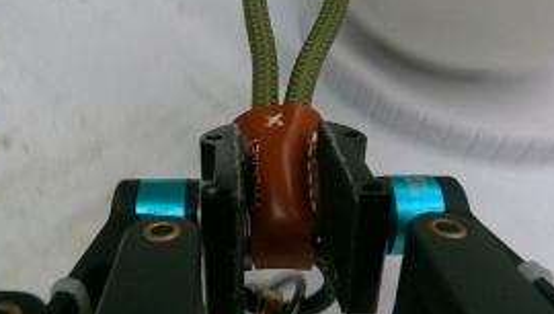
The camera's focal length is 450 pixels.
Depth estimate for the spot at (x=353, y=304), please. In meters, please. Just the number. 0.089
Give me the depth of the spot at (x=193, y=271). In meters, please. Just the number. 0.063
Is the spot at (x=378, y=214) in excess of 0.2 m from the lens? No.
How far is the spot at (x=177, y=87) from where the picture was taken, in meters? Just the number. 0.201
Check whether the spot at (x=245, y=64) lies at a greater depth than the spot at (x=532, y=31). Yes.
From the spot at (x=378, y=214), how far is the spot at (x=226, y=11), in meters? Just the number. 0.182
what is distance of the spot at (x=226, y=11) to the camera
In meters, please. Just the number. 0.238
